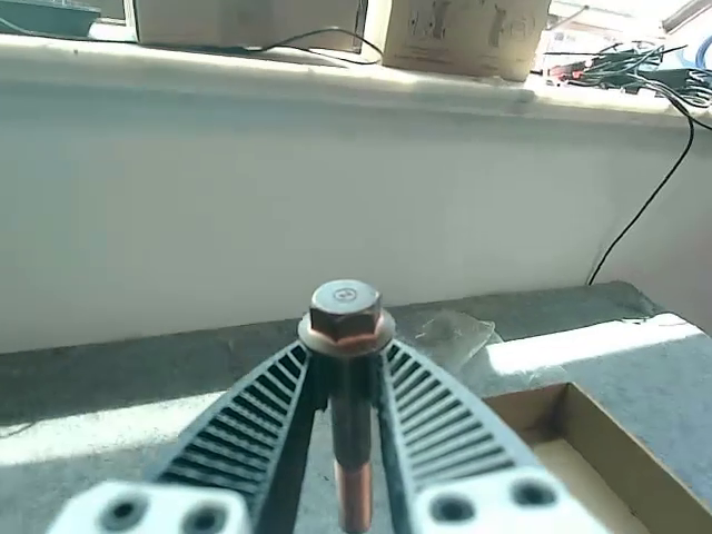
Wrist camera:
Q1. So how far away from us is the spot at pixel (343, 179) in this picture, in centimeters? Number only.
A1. 51.2

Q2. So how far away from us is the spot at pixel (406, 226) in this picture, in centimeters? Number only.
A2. 57.0

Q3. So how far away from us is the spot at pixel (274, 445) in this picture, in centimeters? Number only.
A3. 9.0

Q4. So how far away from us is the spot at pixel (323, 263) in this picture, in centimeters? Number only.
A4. 54.7

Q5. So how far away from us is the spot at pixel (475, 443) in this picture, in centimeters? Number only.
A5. 8.4

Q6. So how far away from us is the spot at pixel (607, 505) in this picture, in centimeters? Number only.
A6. 38.5

